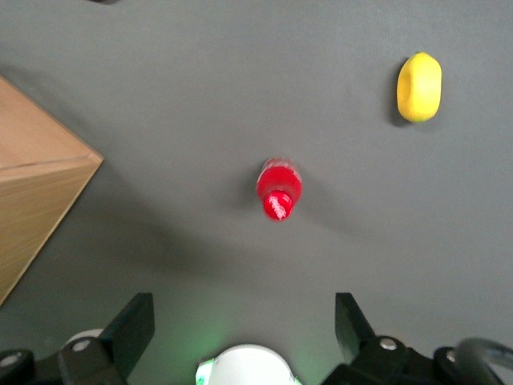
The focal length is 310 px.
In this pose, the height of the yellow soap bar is 5.0 centimeters.
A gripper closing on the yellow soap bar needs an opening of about 5.0 centimeters.
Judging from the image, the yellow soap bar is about 8.4 centimeters long.
